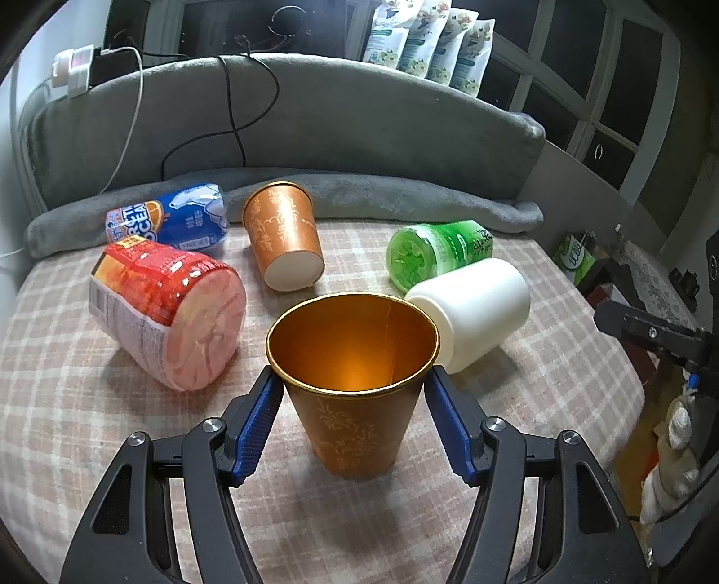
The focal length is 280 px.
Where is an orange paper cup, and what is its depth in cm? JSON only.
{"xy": [278, 218], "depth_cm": 21.5}
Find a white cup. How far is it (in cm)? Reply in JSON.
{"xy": [477, 303], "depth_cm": 17.4}
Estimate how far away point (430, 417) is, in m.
0.178
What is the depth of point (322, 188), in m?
0.305
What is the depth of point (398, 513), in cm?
12.8
